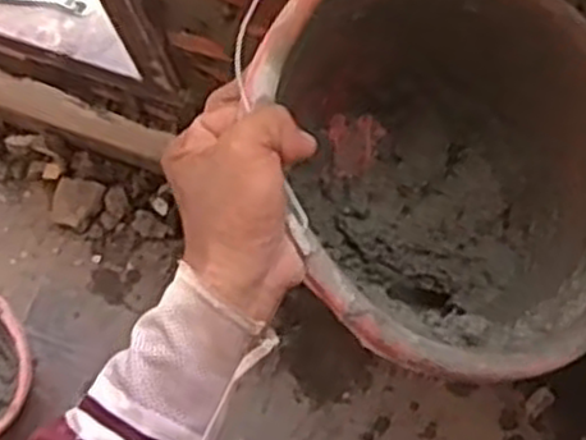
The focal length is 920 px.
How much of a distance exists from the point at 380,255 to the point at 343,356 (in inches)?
38.32

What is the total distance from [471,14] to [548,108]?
3.19 inches

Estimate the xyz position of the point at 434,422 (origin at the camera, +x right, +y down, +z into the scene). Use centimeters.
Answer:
(23.6, 33.8, 152.4)

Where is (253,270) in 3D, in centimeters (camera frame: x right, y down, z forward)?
(-1.9, 2.4, 44.6)

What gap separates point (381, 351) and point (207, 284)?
100 millimetres

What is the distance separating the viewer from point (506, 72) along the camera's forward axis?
60.2 cm

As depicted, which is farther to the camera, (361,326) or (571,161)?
(571,161)

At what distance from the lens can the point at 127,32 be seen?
1.051m

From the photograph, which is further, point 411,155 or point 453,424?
point 453,424

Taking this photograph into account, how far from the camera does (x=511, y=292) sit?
1.969ft

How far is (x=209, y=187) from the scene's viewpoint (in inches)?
17.59

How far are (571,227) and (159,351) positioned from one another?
0.909ft

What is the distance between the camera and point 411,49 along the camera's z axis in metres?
0.623

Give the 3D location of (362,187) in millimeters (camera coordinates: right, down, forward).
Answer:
(47, -22, 616)

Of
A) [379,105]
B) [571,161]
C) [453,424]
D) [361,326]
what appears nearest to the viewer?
[361,326]

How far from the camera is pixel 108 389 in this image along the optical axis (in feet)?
1.483

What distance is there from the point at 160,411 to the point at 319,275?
0.338 ft

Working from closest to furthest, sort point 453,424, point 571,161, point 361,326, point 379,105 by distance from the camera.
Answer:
point 361,326, point 571,161, point 379,105, point 453,424

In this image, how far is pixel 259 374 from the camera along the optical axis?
5.038 ft

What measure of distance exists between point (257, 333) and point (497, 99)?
262 millimetres

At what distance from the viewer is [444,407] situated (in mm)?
1537

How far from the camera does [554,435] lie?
4.845 feet

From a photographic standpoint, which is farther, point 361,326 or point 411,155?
point 411,155
